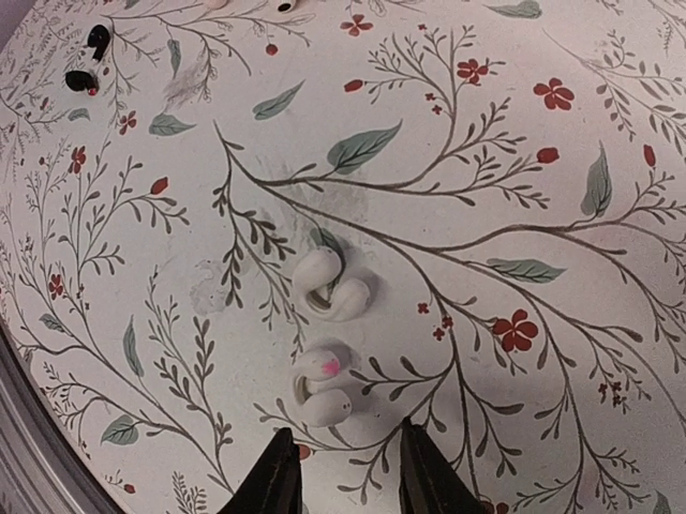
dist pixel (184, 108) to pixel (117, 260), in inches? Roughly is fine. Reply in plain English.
Looks like 3 inches.
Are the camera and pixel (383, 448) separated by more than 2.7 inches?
Yep
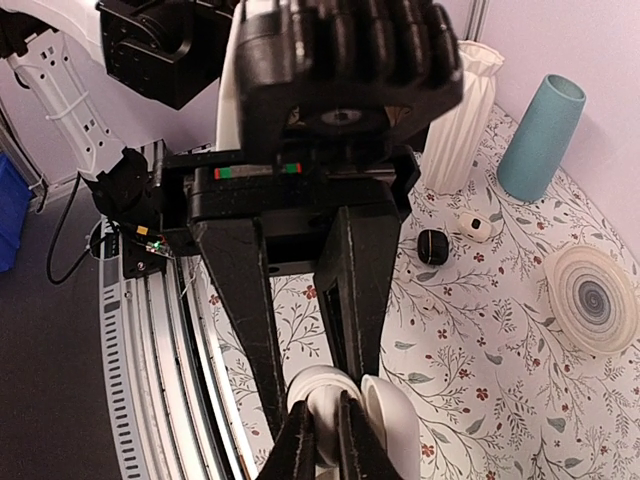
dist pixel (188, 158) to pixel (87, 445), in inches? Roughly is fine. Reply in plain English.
Looks like 17 inches.
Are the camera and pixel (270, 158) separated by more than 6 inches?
Nope
